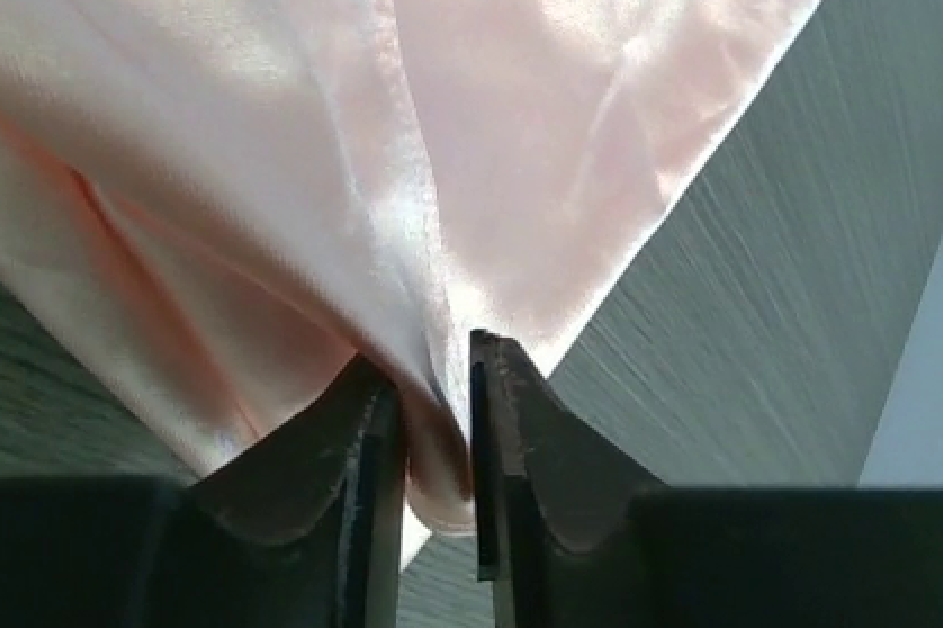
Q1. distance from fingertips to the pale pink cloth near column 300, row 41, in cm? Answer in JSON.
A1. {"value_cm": 5.9}

